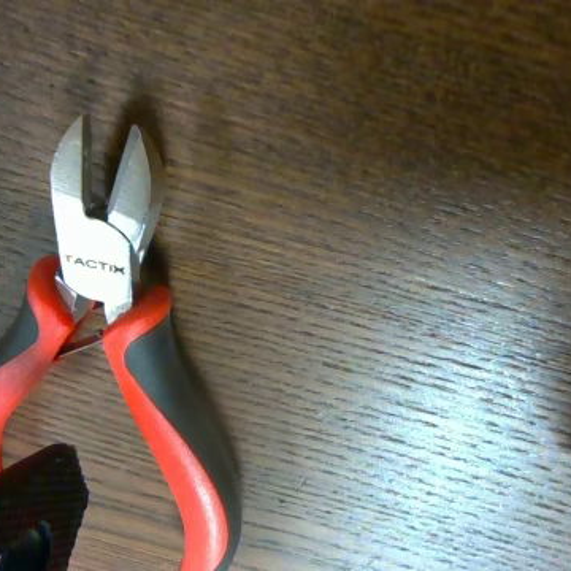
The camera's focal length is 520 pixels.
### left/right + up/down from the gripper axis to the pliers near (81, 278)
41 mm to the left / 37 mm up.

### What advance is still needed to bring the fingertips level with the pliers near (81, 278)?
5 mm.

